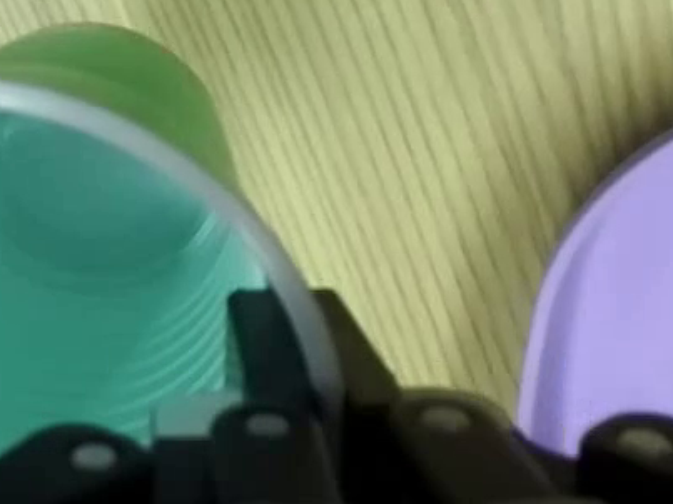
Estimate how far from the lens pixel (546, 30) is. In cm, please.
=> 31.1 centimeters.
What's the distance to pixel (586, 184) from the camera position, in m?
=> 0.327 meters.
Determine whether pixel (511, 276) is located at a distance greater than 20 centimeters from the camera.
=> Yes.
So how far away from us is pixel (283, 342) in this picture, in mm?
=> 151 millimeters.
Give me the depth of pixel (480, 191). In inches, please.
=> 12.9 inches.
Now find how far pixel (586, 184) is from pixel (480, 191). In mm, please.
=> 25 millimeters.
